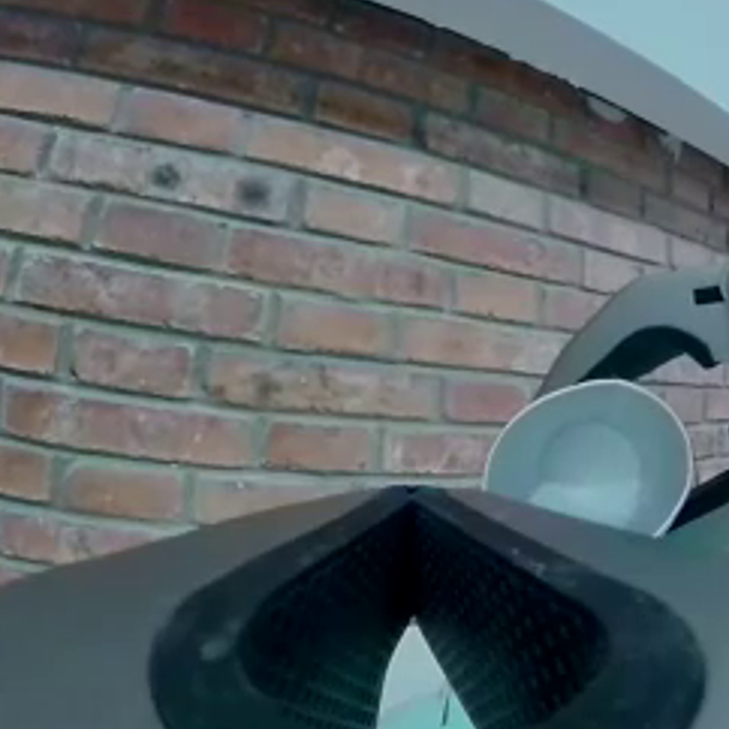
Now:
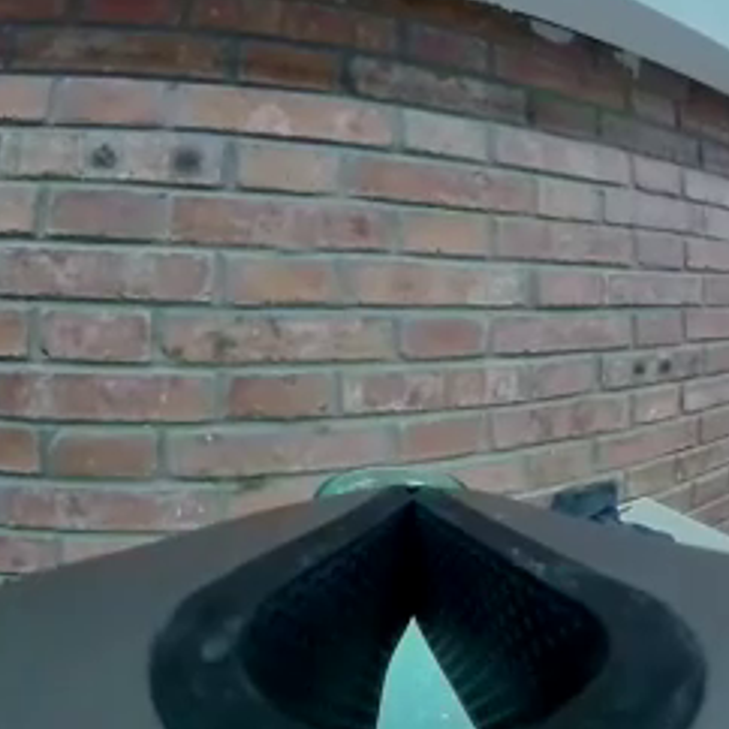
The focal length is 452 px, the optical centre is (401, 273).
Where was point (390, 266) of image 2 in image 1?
[442, 324]
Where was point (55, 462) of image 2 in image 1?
[67, 492]
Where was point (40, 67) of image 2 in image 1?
[109, 72]
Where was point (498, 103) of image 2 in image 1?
[555, 175]
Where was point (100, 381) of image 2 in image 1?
[131, 412]
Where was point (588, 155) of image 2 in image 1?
[632, 232]
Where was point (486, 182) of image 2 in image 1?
[539, 250]
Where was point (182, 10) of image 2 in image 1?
[264, 39]
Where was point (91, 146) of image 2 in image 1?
[155, 162]
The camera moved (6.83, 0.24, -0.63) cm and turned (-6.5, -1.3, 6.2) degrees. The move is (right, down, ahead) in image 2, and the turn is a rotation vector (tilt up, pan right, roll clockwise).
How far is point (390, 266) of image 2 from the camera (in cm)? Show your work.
Match in image 1: (442, 324)
Lens distortion: small
Without the rotation = (442, 324) rotated by (6.5, 1.3, -6.2) degrees = (455, 267)
Parallax in x = 455 − 390 = 65 px
Pixels from centre = 455 − 401 = 54 px
Depth = (focal length × move right − pixels from centre × move ahead) / parallax = (452 × 6.83 − 54 × (-0.63)) / 65 = (3087.16 − (-34.02)) / 65 = 3121.18 / 65 = 48.0 cm
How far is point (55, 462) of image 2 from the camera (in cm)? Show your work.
Match in image 1: (67, 492)
Lens distortion: too large to triangulate
Estimated depth ≈ 35.4 cm
